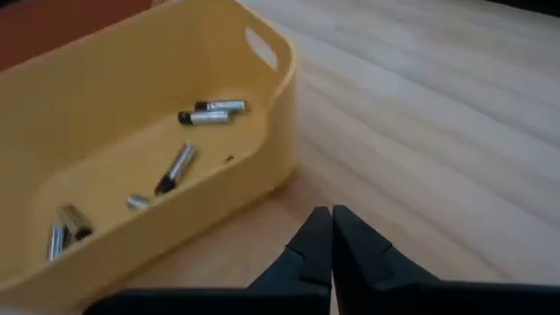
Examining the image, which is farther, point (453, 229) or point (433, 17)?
point (433, 17)

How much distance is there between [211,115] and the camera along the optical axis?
0.822ft

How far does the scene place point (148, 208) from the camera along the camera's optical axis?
15.5 cm

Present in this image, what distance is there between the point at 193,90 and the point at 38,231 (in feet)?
0.480

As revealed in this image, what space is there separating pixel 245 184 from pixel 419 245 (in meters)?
0.097

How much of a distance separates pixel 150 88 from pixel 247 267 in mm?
156

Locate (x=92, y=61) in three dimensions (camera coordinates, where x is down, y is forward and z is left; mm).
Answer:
(-65, 223, 127)

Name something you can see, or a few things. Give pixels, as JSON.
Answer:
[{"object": "yellow bin", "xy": [281, 59]}]

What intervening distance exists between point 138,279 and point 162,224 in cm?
4.6

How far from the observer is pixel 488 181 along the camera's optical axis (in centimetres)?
17.6

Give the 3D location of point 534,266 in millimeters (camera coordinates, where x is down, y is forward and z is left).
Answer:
(49, 139, -116)

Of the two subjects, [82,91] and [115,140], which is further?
[115,140]

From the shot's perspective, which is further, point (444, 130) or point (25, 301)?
point (444, 130)

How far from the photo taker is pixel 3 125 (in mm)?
219

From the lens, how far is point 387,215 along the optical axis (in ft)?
0.581

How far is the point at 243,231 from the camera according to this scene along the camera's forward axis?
0.625ft

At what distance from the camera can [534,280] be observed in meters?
0.135

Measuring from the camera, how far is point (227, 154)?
0.230 meters
